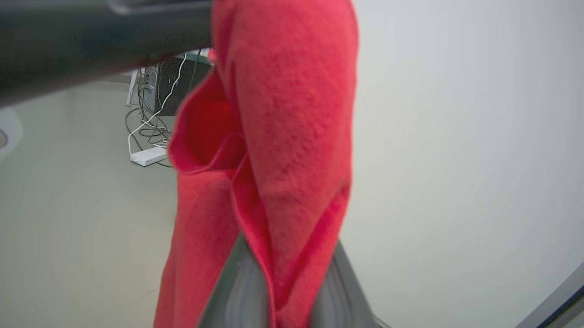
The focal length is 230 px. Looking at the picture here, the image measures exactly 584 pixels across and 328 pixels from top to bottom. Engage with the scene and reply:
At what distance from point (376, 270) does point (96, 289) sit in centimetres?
76.6

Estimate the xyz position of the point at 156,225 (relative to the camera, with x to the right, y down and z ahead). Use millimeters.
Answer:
(-494, 234, 816)

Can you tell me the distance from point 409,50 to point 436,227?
1.411 ft

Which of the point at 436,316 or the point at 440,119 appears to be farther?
the point at 436,316

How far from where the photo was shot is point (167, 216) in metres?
0.873

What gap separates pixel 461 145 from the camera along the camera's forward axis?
487mm

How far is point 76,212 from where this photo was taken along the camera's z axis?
2.475ft

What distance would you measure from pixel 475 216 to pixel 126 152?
1.483 metres

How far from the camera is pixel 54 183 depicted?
83.3 centimetres

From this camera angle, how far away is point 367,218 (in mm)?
633

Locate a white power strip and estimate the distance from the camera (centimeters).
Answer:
[148, 156], 115.6 centimeters

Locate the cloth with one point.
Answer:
(292,113)

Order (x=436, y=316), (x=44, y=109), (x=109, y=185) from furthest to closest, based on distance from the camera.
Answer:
(x=44, y=109), (x=109, y=185), (x=436, y=316)

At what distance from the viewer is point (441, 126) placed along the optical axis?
1.650 ft

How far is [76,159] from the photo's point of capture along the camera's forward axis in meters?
1.005

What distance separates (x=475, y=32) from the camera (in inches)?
17.30

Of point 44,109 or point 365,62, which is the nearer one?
point 365,62

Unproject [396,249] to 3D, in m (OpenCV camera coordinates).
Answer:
(0.289, 0.237, 0.602)

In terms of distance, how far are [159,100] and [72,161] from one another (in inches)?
37.15
